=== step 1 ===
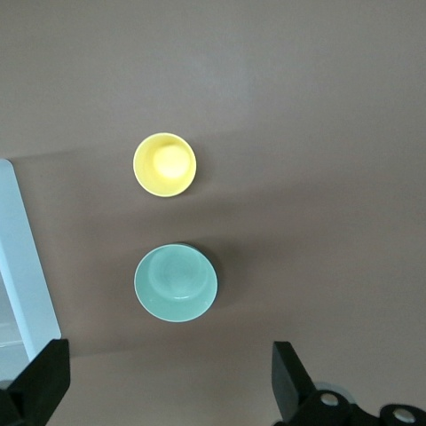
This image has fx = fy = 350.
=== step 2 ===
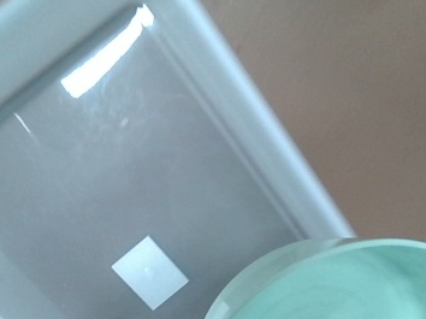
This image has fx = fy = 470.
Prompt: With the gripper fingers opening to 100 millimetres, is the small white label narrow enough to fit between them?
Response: Yep.

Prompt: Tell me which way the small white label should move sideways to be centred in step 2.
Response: Right.

